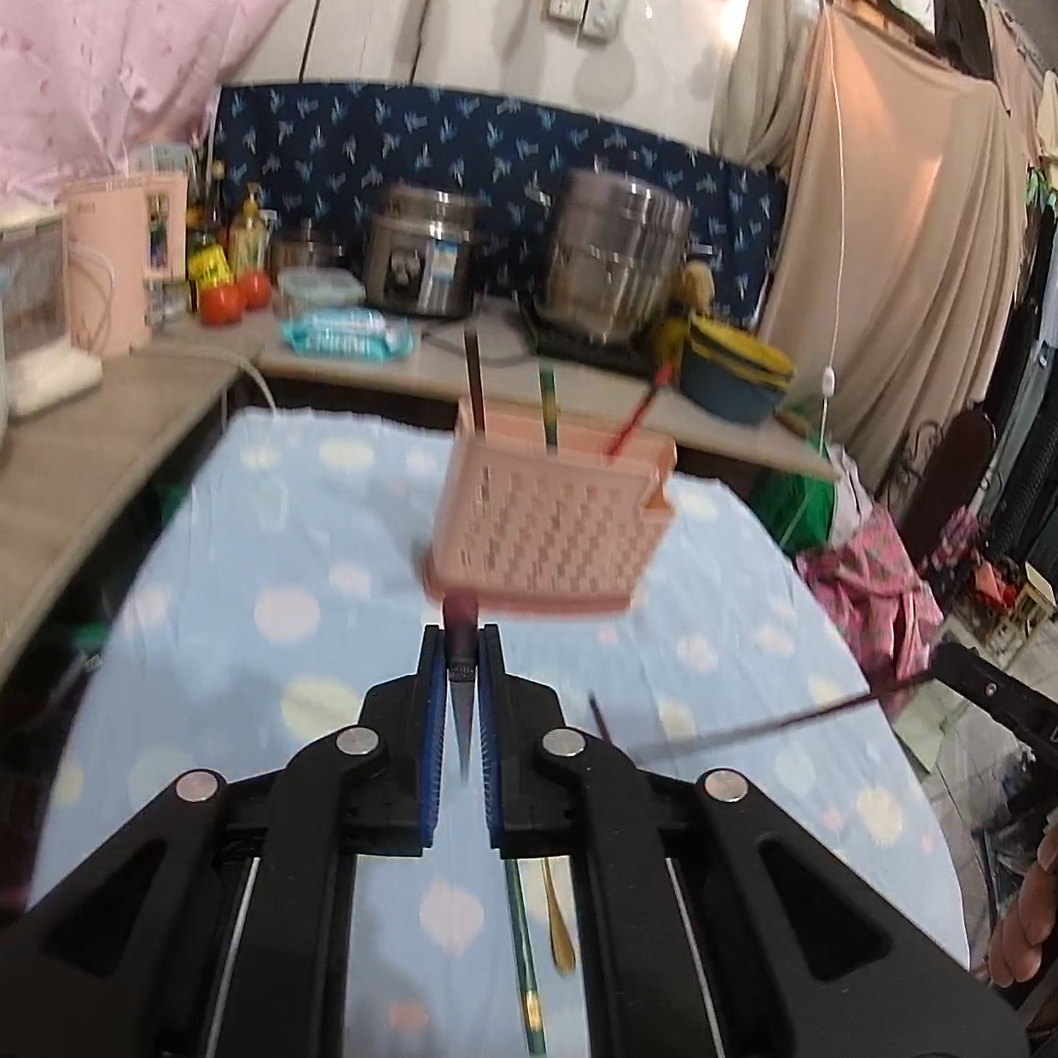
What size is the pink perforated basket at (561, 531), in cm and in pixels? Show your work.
True size ≈ 16.0 cm
Opposite edges: (534, 612), (570, 416)
Size in the image = √((570 - 534)² + (612 - 416)²) = 199 px
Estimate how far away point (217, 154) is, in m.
0.99
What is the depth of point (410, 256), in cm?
89.9
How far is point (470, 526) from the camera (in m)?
0.38
